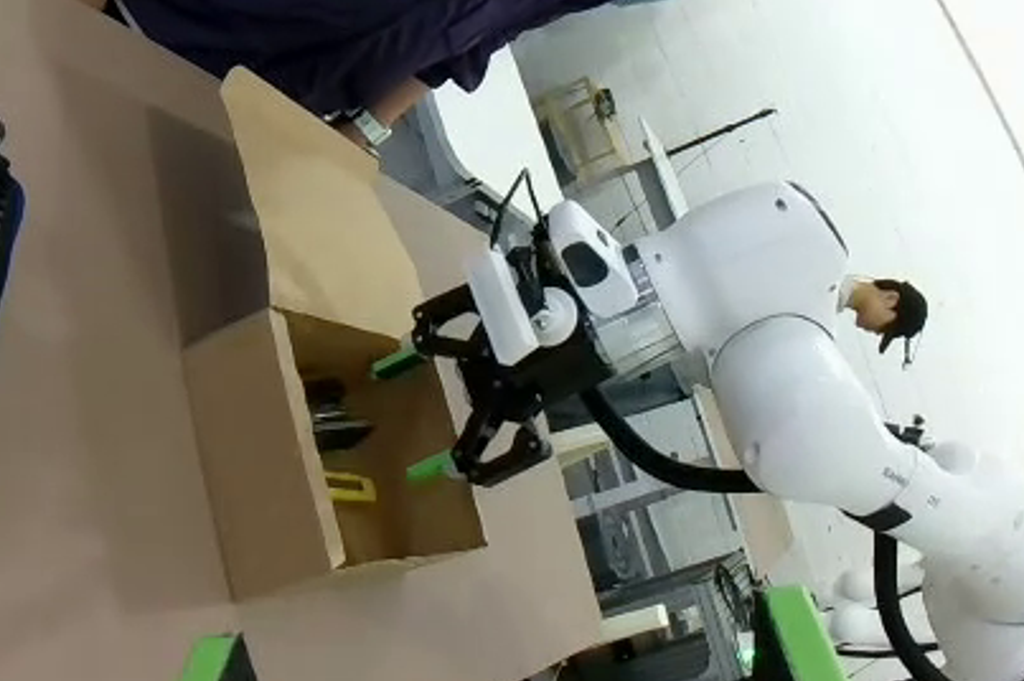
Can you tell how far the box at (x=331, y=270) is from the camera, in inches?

Looks like 27.7 inches.

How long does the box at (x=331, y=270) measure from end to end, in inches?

Around 16.0 inches, longest side.

